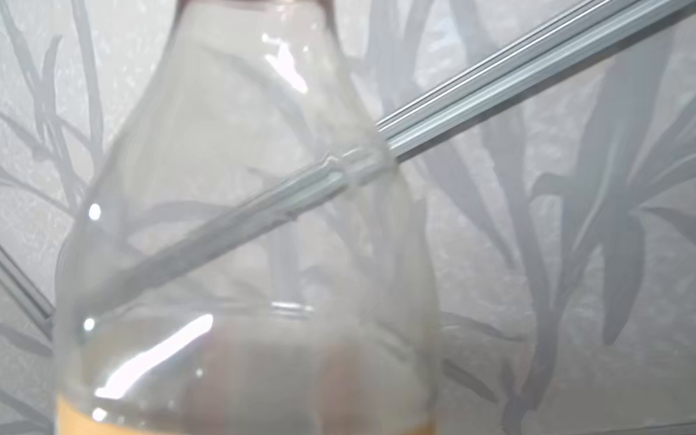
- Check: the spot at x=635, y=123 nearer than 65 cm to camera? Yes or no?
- Yes.
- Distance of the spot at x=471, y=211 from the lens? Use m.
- Approx. 0.505 m.
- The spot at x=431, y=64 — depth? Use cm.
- Approx. 43.9 cm.
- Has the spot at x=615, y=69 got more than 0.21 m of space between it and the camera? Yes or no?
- Yes.
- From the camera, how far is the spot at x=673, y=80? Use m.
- Approx. 0.420 m.
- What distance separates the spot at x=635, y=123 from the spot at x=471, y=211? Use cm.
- Approx. 13.9 cm.
